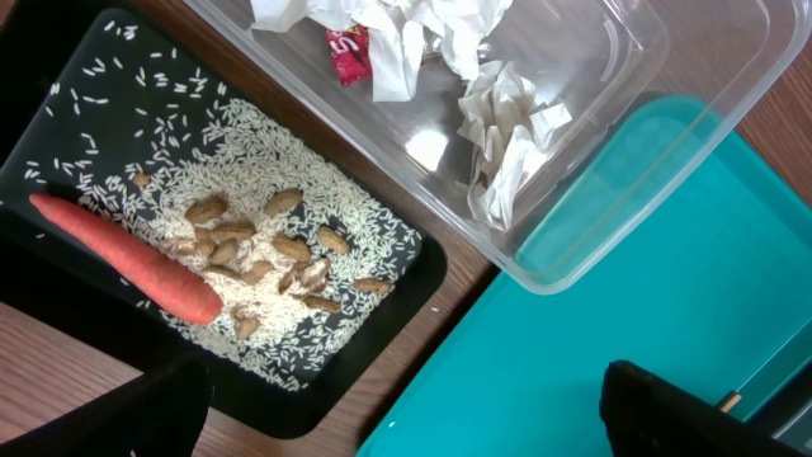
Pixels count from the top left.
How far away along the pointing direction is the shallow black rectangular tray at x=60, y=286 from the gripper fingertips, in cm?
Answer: 15.6 centimeters or so.
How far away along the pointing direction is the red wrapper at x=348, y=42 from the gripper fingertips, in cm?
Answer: 17.6 centimeters or so.
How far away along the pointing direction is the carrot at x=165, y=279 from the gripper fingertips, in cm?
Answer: 15.5 centimeters or so.
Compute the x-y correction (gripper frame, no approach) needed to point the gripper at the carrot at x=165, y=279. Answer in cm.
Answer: You'd move 15.8 centimeters left and 7.5 centimeters down.
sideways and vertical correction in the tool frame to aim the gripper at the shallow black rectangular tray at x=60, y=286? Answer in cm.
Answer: Move 23.0 centimeters left and 8.1 centimeters down.
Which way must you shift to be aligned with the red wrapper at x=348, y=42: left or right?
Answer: Left, as far as I can tell.
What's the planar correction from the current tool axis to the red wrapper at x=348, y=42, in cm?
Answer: You'd move 3.2 centimeters left and 6.5 centimeters up.
